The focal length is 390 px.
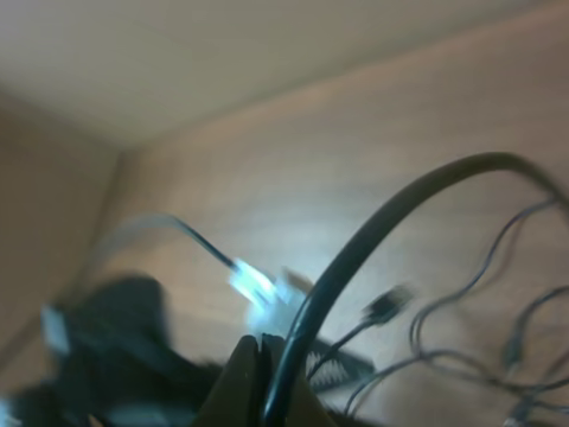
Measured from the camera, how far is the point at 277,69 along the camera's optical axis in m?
0.611

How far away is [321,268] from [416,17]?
12.89 inches

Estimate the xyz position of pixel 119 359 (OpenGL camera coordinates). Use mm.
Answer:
(-94, -83, -213)

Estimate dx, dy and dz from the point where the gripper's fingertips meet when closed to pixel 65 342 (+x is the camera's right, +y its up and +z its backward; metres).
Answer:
(-0.113, -0.035, -0.107)

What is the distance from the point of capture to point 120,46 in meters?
0.619

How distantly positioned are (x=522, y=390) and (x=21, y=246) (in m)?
0.927

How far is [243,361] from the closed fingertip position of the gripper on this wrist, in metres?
0.020

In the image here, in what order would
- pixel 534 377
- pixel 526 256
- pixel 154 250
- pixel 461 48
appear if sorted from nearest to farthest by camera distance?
1. pixel 534 377
2. pixel 526 256
3. pixel 461 48
4. pixel 154 250

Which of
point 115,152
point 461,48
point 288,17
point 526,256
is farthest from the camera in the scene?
point 115,152

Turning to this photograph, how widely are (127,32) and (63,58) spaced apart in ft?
0.593

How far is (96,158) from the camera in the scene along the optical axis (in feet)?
3.114

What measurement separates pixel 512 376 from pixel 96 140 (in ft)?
3.176

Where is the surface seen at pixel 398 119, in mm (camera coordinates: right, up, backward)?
(139, 115, -477)

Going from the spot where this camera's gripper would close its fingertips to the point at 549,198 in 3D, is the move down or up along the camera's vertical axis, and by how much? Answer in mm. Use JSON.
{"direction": "up", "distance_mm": 48}

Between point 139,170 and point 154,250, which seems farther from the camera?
point 139,170

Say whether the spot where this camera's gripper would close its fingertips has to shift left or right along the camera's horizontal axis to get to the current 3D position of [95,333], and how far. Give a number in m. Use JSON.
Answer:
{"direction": "left", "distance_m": 0.099}

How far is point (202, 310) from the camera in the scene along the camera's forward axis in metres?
0.592

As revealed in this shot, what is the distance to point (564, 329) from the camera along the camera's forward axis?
0.312 m

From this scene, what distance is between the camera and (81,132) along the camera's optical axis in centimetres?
92.2

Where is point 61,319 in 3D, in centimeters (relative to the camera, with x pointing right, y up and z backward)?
(-12.4, -5.9, -20.5)

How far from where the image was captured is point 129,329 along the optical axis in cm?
20.9

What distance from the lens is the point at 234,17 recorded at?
20.51 inches

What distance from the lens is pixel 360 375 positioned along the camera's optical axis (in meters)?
0.330

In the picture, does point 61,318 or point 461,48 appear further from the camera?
point 461,48

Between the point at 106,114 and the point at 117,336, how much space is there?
0.760 metres

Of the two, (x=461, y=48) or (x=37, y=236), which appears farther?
(x=37, y=236)

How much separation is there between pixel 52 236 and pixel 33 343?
243 millimetres
